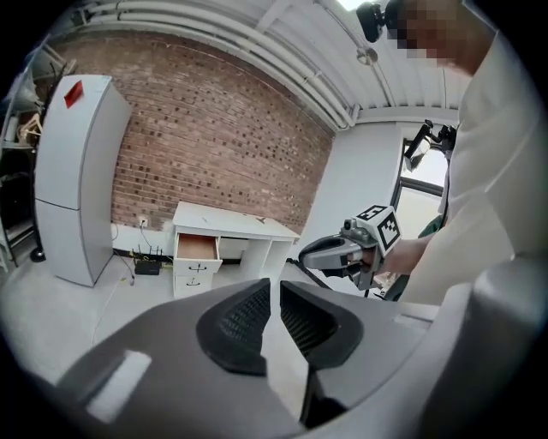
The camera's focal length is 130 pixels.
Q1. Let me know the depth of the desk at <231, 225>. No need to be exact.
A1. 1.1 m.

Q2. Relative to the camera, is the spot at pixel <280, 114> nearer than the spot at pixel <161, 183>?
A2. Nope.

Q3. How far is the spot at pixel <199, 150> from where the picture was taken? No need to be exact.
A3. 1.1 m.

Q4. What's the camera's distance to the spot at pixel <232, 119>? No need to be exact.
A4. 1.2 m.

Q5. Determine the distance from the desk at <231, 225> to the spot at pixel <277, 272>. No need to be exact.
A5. 0.9 m.

